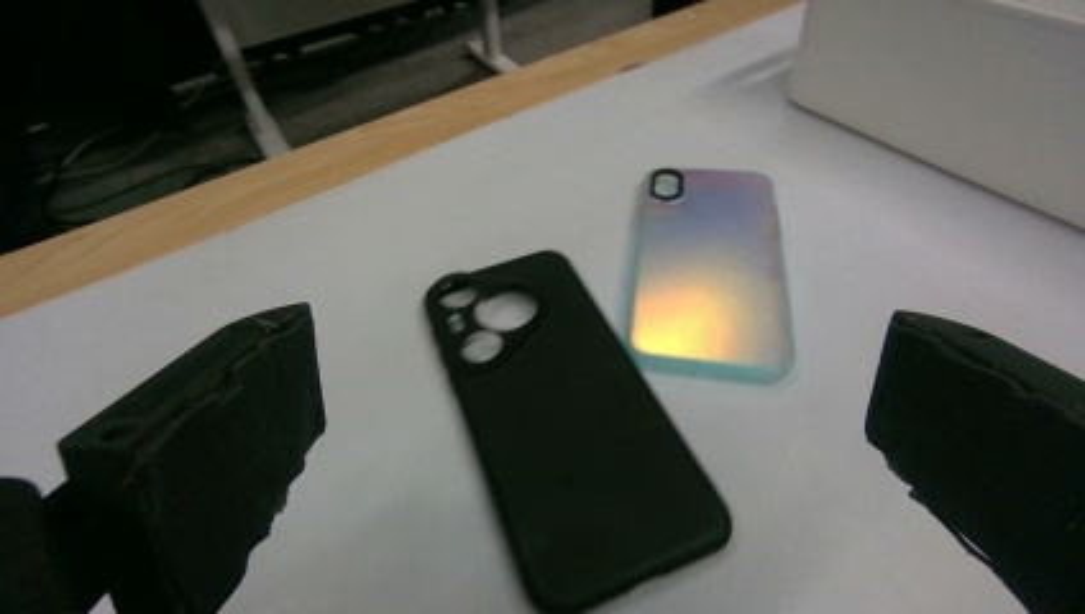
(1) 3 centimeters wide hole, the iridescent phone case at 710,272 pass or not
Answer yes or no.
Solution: No
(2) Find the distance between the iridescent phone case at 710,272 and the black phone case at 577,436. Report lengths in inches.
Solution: 5 inches
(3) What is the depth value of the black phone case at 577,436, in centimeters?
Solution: 22 centimeters
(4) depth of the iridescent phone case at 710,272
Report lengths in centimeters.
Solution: 28 centimeters
